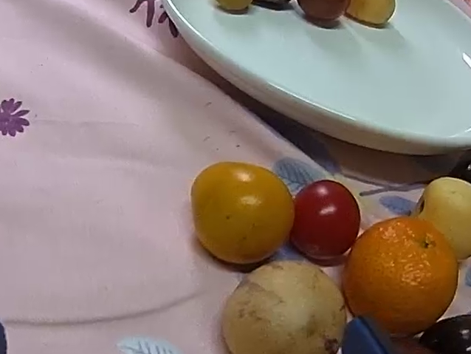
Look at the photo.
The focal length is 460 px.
Relative to the white oval plate at (357, 93), the pale round fruit at (283, 322) in camera depth is closer.
The move from the yellow tomato at (241, 211) to the pale round fruit at (283, 322) in camera left/right, up/down and forward/back is 1 centimeter right, 3 centimeters down and 3 centimeters back.
Which way the white oval plate at (357, 93) moves to reach the pale round fruit at (283, 322), left or right in the image: left.
The way the pale round fruit at (283, 322) must go, vertically in the frame, to land at the white oval plate at (357, 93) is up.
